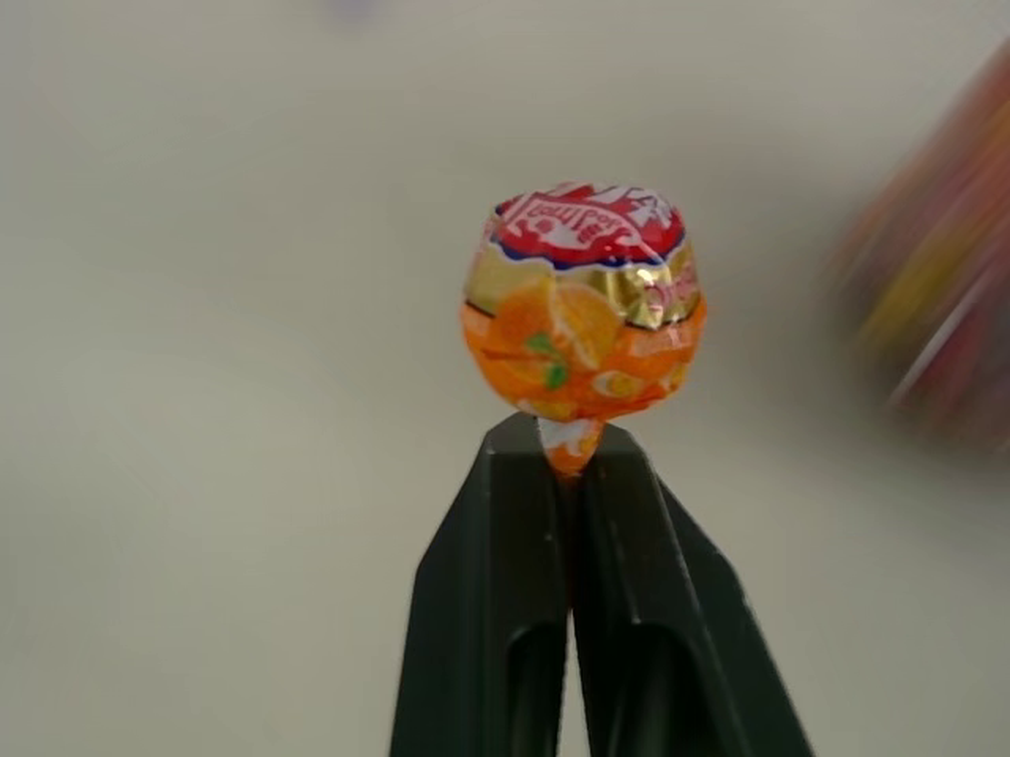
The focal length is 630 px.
[request] I'd like to know the width of the orange lollipop at [581, 316].
[reply] About 32 mm
[request] Could you estimate how far the orange lollipop at [581, 316] is from the camera?
[reply] About 69 mm
